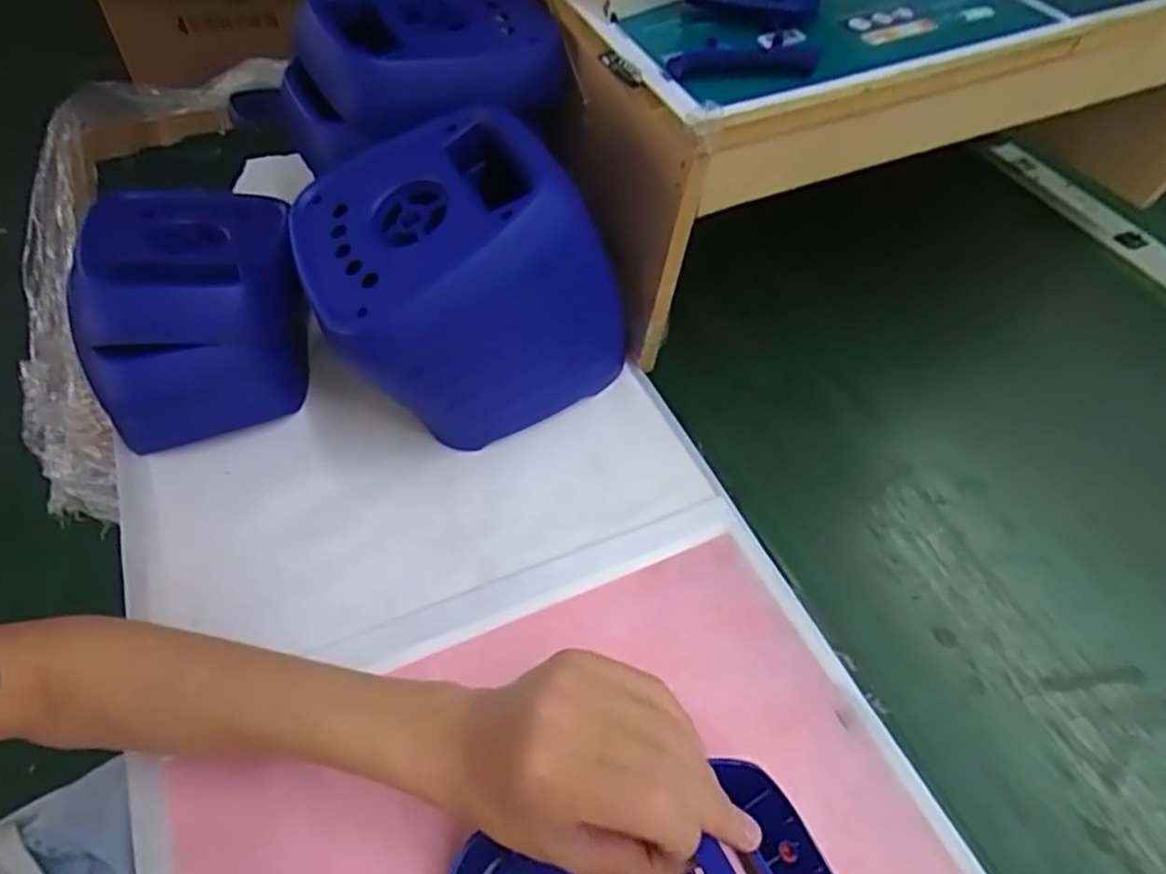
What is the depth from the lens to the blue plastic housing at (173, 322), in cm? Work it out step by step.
Edges: (167, 190), (167, 450)
True span across the line of sight ≈ 19.8 cm
Span in the image = 450 − 190 = 260 px
Focal length ≈ 660 px
Distance from the camera = focal length × true span / span in the image = 660 × 19.8 / 260 = 50.3 cm
